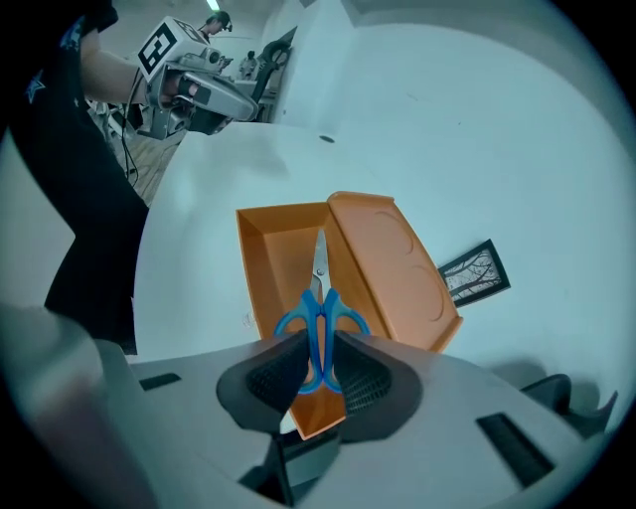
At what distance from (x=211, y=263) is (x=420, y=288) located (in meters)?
0.364

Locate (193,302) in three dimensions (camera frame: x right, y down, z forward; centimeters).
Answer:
(-19.6, 7.6, 18.9)

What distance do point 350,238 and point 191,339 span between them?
0.290m

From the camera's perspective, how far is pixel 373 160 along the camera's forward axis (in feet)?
1.959

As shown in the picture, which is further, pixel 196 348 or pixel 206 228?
pixel 206 228

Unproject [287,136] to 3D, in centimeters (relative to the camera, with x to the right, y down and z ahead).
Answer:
(-13.1, -49.4, 53.1)

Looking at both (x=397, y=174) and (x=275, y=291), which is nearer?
(x=275, y=291)

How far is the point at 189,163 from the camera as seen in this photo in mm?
313

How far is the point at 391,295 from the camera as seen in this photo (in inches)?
8.13

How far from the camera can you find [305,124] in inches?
36.89

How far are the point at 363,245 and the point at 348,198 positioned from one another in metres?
0.097

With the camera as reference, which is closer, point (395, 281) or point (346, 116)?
point (395, 281)

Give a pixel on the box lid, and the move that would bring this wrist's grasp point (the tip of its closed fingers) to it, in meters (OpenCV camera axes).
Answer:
[394, 268], offset (0.130, -0.029, 0.125)

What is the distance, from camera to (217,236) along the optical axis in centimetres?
25.3

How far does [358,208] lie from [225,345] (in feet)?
1.047

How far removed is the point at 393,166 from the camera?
0.522m

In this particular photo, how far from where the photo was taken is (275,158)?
1.396 ft

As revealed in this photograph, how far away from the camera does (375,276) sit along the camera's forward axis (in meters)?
0.215

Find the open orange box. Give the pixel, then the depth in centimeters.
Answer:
(272, 263), 26.1 centimeters
